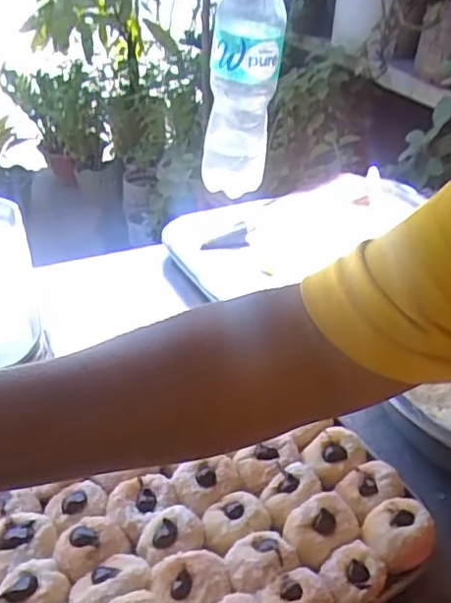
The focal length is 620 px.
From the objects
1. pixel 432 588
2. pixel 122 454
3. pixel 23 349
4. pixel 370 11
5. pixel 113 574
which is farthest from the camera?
pixel 370 11

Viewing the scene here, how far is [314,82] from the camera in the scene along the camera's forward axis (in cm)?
185.0

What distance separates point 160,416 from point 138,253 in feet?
1.891

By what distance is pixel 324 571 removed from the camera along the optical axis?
0.423 m

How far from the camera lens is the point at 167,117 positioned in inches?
108.95

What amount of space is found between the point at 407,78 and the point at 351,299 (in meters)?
1.600

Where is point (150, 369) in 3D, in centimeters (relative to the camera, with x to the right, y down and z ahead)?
(-3.3, 3.0, 27.5)

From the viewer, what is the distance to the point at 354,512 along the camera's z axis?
1.518 ft

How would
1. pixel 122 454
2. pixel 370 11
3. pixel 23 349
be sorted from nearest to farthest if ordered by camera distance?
1. pixel 122 454
2. pixel 23 349
3. pixel 370 11

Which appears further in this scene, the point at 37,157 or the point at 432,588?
the point at 37,157

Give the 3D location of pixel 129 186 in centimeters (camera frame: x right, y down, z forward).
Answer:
(-39.7, -47.5, 256.4)

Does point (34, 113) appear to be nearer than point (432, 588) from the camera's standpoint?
No

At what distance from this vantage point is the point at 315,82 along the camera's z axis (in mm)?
1850

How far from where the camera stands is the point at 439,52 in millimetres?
1600

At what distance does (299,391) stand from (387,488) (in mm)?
201

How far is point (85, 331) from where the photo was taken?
87.6cm

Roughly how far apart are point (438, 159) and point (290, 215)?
868mm

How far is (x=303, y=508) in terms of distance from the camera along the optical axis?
445 millimetres

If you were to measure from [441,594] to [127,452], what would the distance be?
0.303 meters

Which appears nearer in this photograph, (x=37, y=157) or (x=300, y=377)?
(x=300, y=377)

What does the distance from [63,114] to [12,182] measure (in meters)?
0.409

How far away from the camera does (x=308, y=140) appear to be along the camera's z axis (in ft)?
6.406

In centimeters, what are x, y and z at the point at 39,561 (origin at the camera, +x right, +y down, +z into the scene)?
(-12.3, 17.2, 41.8)
